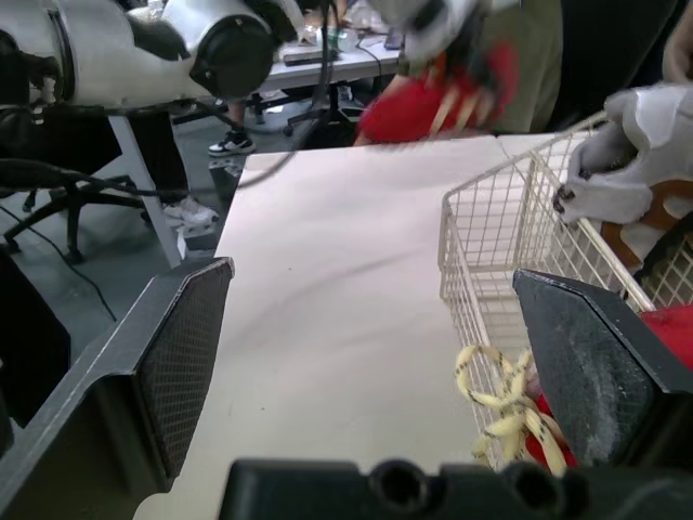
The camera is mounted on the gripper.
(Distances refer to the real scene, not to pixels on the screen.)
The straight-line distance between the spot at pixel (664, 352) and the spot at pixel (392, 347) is 28.1 cm.
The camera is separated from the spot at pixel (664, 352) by 6.3 cm.
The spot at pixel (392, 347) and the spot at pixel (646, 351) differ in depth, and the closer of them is the spot at pixel (646, 351).
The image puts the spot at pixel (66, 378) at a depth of 5.8 cm.
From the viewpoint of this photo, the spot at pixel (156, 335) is 6.3 cm away.
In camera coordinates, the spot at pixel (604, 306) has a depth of 7.2 cm.
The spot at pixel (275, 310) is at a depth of 38.7 cm.
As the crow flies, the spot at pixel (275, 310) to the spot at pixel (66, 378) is 33.1 cm.
